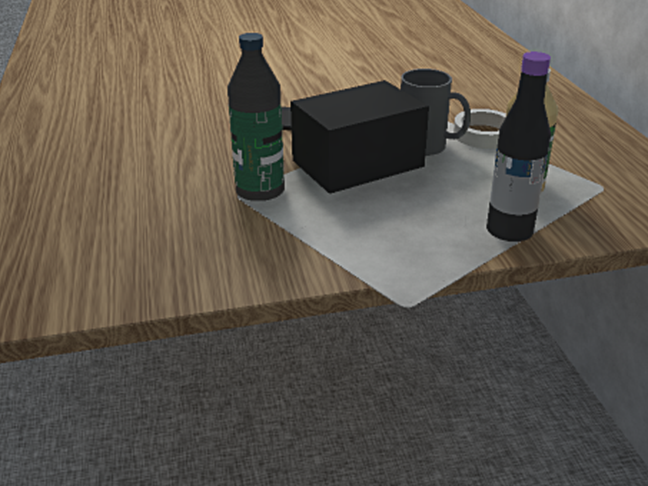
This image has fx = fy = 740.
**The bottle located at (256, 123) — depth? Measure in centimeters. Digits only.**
94.4

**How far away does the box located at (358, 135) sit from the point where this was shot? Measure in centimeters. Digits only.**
99.6

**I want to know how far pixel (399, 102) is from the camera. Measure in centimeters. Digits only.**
104.4

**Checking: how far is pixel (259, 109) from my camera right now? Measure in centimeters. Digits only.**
93.4

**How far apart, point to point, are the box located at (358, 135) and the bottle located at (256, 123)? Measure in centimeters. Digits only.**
14.3

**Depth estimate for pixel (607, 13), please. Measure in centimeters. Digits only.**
133.2

